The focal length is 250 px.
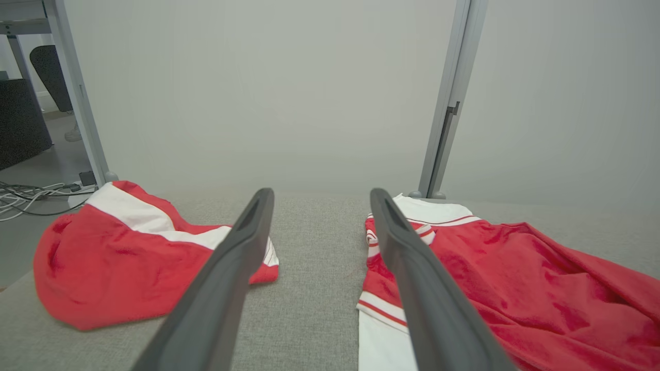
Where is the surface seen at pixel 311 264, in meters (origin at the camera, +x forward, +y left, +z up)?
(0.283, 0.021, -0.096)

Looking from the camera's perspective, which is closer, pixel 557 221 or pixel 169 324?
pixel 169 324

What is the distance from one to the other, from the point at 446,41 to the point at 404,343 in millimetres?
634

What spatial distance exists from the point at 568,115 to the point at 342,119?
59.1 cm

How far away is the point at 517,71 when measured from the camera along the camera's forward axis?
23.47 inches

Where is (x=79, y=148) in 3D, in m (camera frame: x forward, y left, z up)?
(1.514, 1.578, 0.193)

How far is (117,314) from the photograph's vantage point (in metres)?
0.206

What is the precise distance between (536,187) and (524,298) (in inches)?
26.15

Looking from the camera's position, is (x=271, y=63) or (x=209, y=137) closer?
(x=271, y=63)

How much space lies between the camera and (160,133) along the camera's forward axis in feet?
2.348

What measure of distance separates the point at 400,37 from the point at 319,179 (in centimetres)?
42.2

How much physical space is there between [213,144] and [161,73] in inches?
8.70

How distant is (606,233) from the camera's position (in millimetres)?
364

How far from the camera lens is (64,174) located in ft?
3.977

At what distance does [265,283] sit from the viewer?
25.6cm

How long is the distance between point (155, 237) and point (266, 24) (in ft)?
1.778

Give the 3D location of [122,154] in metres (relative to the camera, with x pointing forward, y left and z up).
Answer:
(0.753, 0.636, 0.075)

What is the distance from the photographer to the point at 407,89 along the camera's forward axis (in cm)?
63.1

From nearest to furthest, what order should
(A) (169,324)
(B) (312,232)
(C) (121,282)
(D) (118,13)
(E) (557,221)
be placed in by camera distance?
(A) (169,324) → (C) (121,282) → (B) (312,232) → (E) (557,221) → (D) (118,13)

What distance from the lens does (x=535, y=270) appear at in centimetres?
25.3

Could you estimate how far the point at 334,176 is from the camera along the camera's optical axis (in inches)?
29.18

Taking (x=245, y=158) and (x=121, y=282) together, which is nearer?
(x=121, y=282)

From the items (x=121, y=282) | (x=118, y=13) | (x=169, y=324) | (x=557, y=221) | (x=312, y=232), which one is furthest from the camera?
(x=118, y=13)
